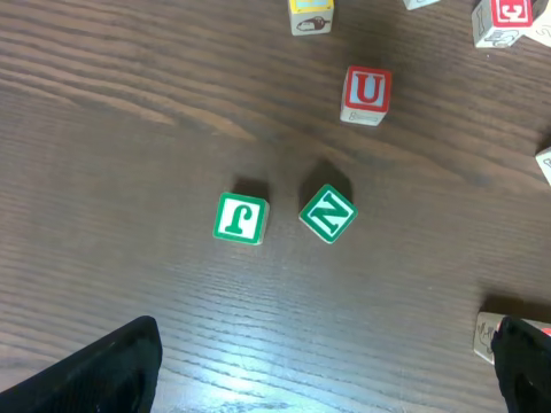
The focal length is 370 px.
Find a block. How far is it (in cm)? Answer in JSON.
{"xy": [369, 82], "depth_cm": 25.5}
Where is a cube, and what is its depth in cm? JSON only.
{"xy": [243, 210], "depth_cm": 24.3}
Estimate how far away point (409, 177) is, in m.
0.282
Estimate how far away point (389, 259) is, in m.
0.277
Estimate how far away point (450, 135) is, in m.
0.287
